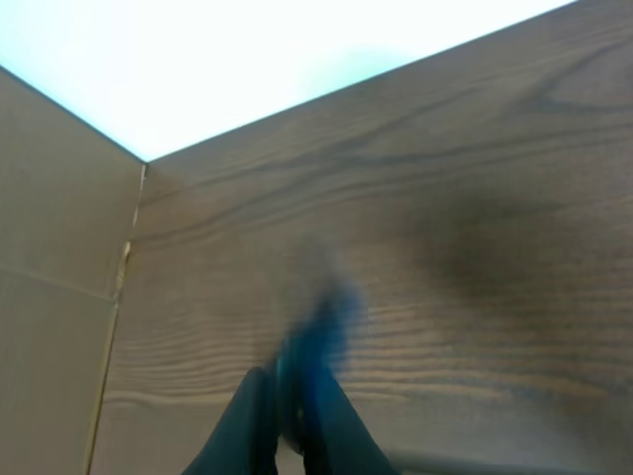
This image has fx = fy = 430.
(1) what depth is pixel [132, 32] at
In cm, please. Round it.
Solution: 45 cm
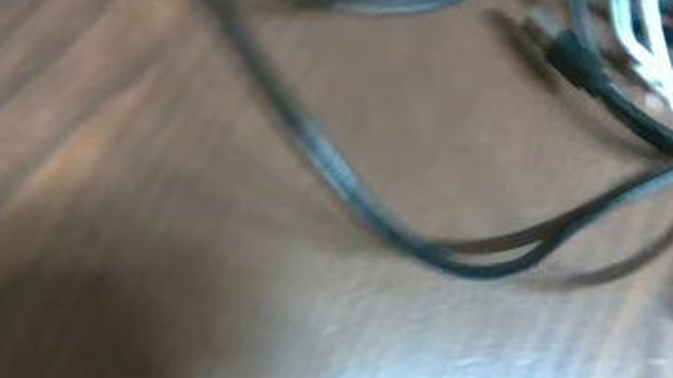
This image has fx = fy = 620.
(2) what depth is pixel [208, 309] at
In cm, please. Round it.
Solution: 17 cm
